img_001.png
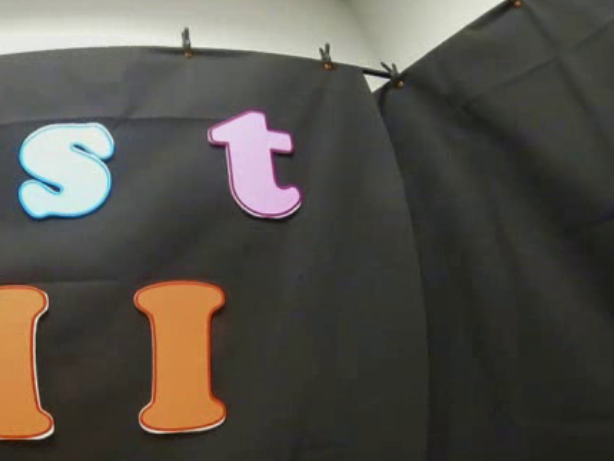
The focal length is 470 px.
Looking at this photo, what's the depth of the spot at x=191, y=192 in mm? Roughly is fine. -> 874 mm
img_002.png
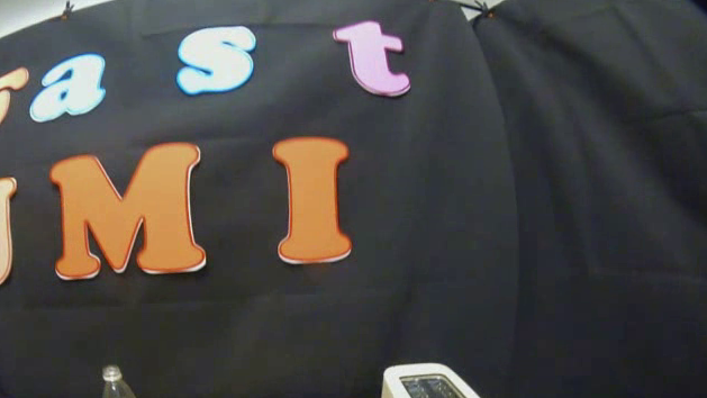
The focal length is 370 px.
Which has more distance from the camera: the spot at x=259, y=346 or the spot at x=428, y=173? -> The spot at x=428, y=173
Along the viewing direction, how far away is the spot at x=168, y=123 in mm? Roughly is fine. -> 704 mm
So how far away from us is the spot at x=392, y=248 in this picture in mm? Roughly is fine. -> 784 mm
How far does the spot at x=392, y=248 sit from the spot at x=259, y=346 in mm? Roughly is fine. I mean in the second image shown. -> 375 mm
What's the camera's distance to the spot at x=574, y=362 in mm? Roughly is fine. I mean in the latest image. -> 662 mm
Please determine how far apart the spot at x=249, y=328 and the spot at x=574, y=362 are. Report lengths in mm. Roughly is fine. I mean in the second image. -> 770 mm
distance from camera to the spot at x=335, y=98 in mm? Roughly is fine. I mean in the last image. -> 828 mm
